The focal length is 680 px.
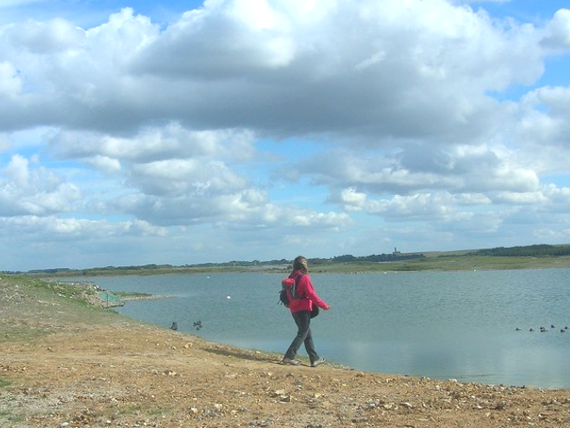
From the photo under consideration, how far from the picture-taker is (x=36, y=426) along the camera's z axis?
8513 mm

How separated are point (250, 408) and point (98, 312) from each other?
61.9ft

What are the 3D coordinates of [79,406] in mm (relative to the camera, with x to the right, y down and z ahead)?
(-2806, 2628, 9350)

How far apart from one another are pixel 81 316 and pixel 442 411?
17.8 meters

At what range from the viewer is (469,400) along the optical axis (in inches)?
373

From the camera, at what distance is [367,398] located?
959 cm

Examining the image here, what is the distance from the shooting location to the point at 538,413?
865 centimetres

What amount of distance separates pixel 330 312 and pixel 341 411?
113 ft

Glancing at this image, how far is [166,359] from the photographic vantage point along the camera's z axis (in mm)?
13303

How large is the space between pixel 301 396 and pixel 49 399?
3576mm

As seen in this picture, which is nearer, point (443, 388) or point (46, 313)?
point (443, 388)

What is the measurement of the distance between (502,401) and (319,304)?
16.7ft

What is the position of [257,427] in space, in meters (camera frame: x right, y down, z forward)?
(-0.33, 2.55, 8.19)

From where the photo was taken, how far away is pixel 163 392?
32.7 feet

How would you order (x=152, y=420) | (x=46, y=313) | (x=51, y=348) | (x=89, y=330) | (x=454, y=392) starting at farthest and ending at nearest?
1. (x=46, y=313)
2. (x=89, y=330)
3. (x=51, y=348)
4. (x=454, y=392)
5. (x=152, y=420)

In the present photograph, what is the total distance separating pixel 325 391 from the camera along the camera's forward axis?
1020cm

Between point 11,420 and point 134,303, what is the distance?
52963mm

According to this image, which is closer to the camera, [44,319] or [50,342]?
[50,342]

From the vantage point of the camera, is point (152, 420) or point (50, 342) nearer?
point (152, 420)

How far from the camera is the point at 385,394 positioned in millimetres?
9946

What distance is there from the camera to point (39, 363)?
41.1 ft

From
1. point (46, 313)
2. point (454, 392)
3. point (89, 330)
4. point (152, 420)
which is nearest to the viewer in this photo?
point (152, 420)

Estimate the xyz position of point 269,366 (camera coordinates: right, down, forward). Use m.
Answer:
(-0.29, 2.92, 13.11)
